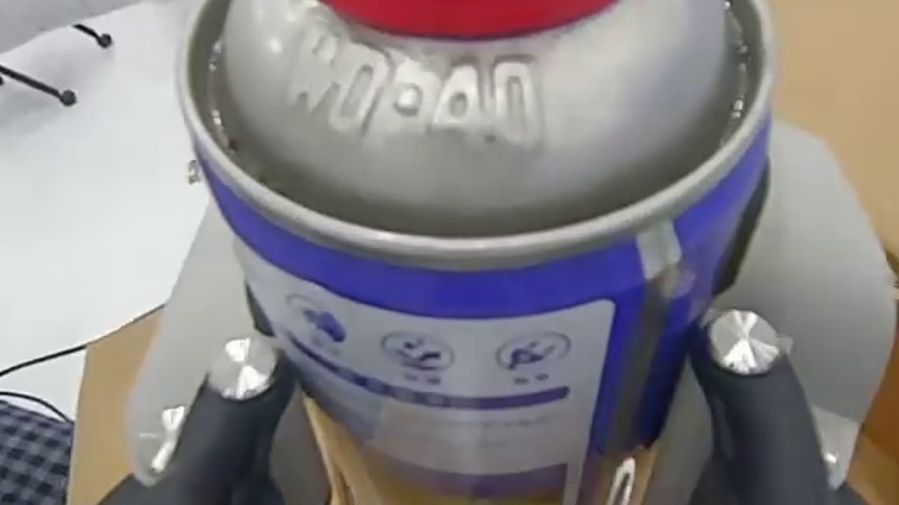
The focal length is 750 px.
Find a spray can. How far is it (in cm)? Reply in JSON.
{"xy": [482, 98], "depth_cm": 6.5}
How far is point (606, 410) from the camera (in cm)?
8.5
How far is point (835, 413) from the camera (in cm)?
8.8
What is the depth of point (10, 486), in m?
0.760
